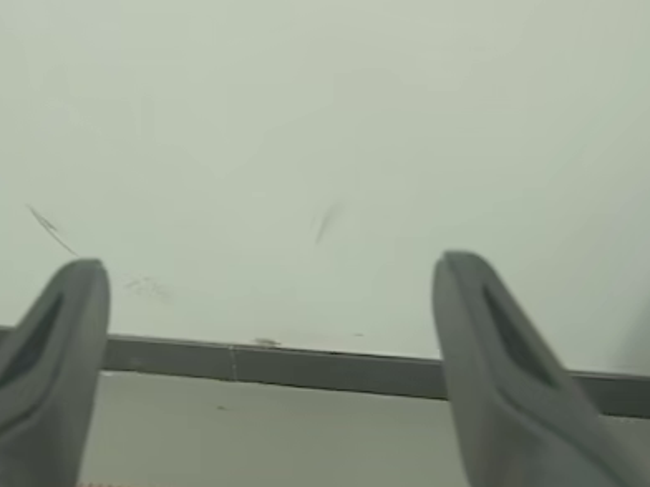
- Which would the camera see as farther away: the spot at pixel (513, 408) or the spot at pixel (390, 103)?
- the spot at pixel (390, 103)
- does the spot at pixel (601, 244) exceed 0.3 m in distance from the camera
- yes
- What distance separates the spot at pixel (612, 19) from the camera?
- approximately 0.521 m
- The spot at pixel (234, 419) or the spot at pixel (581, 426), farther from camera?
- the spot at pixel (234, 419)
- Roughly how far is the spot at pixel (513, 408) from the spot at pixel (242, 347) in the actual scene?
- approximately 0.680 m
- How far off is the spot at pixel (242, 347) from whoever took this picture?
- approximately 0.754 m
